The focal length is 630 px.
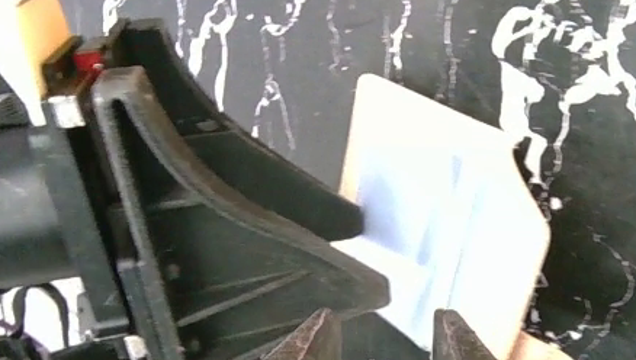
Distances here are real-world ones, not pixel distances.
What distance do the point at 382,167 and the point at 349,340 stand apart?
0.328ft

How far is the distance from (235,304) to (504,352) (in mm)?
107

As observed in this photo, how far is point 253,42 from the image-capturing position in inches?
13.93

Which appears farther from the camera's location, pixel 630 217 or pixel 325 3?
pixel 325 3

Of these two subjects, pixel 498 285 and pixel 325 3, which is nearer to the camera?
pixel 498 285

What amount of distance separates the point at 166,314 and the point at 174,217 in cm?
3.1

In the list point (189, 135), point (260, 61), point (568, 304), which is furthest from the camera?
point (260, 61)

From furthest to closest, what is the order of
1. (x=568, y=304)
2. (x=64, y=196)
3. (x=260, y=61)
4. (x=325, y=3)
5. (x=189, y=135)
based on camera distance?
(x=260, y=61) → (x=325, y=3) → (x=189, y=135) → (x=568, y=304) → (x=64, y=196)

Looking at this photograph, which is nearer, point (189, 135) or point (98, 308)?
point (98, 308)

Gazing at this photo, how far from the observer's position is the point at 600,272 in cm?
21.7

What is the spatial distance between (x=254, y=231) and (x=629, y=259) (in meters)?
0.131

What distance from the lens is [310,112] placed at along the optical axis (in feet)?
1.074

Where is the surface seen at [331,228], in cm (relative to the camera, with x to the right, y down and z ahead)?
(0.7, 2.2, 28.8)

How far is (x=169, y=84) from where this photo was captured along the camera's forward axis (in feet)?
0.845

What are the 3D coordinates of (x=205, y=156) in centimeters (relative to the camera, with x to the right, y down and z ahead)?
(-4.5, -0.9, 27.0)

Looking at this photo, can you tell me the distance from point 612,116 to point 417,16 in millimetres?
96

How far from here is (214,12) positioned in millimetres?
377

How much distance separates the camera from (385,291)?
0.230 m

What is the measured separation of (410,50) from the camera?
0.275 metres

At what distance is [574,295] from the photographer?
0.742ft

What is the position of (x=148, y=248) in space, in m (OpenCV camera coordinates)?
(-0.049, 0.021, 0.196)

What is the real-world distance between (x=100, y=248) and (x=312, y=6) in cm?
16.8

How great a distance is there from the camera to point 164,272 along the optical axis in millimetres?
204
